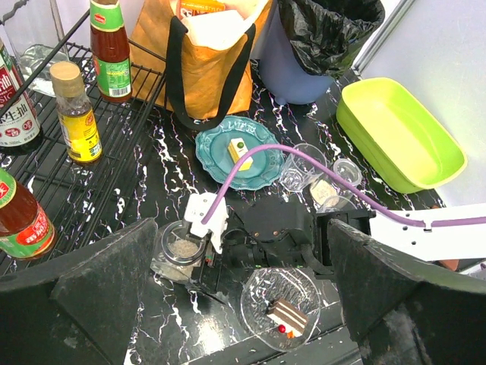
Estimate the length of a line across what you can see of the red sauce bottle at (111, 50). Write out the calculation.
True size ≈ 5.0 cm
Edge pixels: (93, 52), (129, 50)
Size in the image = √((129 − 93)² + (52 − 50)²) = 36 px
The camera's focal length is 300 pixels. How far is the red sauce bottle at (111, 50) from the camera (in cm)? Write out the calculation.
Depth = focal length × true size ÷ size in the image = 300 × 5.0 ÷ 36 = 41.7 cm
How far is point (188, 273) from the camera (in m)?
0.472
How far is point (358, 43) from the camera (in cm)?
62.2
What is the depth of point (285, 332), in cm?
52.5
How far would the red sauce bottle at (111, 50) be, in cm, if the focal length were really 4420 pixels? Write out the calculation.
Depth = focal length × true size ÷ size in the image = 4420 × 5.0 ÷ 36 = 613.9 cm
